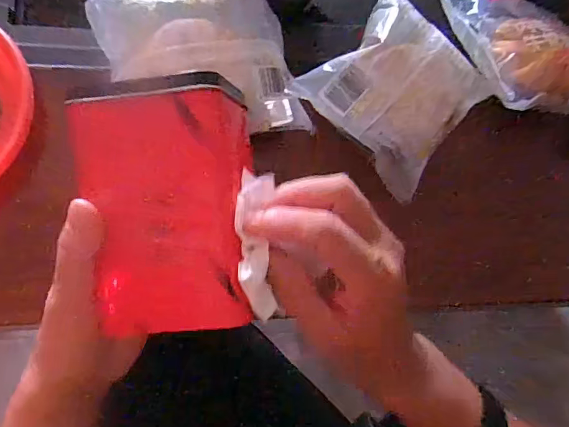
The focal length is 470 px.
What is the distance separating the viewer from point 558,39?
38.2 centimetres

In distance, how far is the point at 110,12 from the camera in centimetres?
34.8

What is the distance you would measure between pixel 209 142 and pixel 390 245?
0.366 feet

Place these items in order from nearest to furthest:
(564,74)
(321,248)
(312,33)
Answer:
(321,248), (564,74), (312,33)

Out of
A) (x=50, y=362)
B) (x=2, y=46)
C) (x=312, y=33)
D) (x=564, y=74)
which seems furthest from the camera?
(x=312, y=33)

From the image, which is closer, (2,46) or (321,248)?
(321,248)

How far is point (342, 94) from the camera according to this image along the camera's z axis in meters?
0.354

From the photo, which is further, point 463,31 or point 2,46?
point 463,31

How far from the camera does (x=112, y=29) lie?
35.0 cm

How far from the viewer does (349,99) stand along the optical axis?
353 mm

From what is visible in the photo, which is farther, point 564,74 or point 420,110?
point 564,74

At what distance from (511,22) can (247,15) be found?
21.1 centimetres

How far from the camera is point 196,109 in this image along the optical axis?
24.2 centimetres

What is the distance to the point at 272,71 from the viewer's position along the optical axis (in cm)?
35.1

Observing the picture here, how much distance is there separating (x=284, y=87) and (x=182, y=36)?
0.268ft

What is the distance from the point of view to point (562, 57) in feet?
1.278

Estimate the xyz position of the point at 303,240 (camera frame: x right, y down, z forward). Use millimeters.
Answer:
(9, 13, 231)

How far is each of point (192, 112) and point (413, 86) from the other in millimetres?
188

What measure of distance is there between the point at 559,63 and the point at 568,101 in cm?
4.3

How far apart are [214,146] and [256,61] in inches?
4.80

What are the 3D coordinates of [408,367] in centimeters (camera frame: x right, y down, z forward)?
(8.0, 9.9, 29.7)

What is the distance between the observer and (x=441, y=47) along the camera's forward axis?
14.76 inches

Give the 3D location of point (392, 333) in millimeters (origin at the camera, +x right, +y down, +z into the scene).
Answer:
(70, 79, 303)
